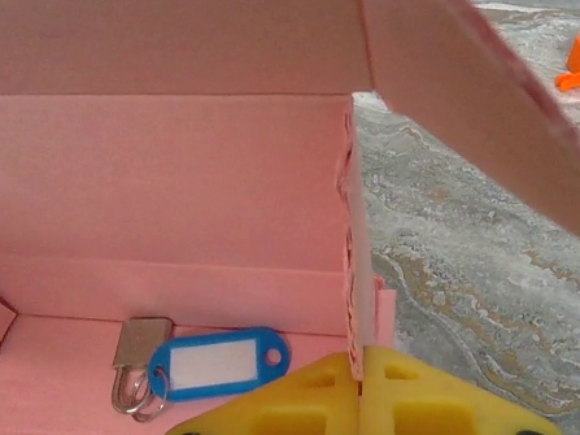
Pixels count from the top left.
Aligning the TCP with the blue key tag requires a shift to the left.
Aligning the TCP with the paper box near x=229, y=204 requires a shift to the left.
Aligning the TCP with the small metal padlock requires a shift to the left.
Ignoring sideways offset, the paper box is ahead of the fingertips along the gripper's axis by 3.6 cm.
Along the camera's viewing axis, the blue key tag is 16.9 cm out.
The estimated depth of the small metal padlock from the camera is 17.9 cm.
